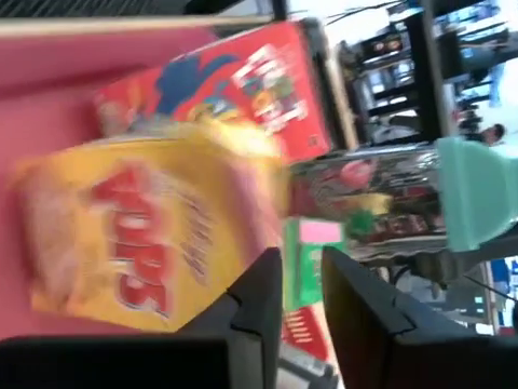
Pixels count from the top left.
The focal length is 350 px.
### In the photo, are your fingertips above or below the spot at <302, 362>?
above

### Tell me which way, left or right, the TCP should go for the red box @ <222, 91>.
left

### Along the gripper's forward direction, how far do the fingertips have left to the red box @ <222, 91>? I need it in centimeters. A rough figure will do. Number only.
10

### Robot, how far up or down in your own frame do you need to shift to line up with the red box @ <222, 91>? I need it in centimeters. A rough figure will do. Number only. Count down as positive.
-5

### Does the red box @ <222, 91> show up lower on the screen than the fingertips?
no

